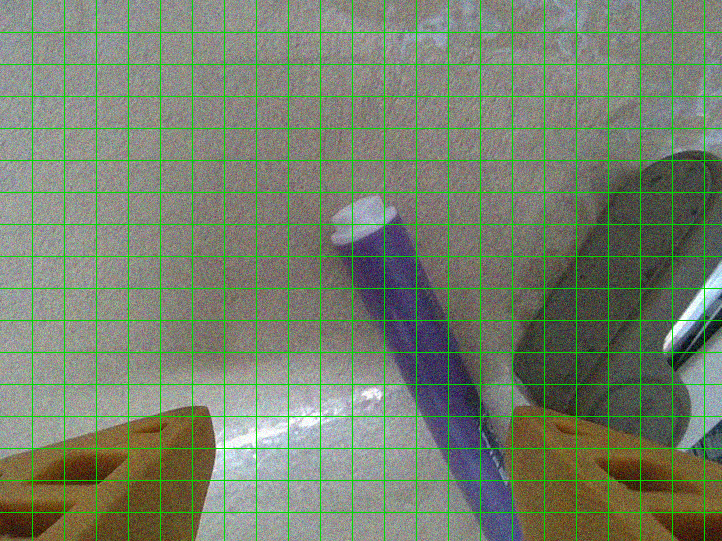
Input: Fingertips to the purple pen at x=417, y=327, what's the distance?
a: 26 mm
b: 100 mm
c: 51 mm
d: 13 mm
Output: a
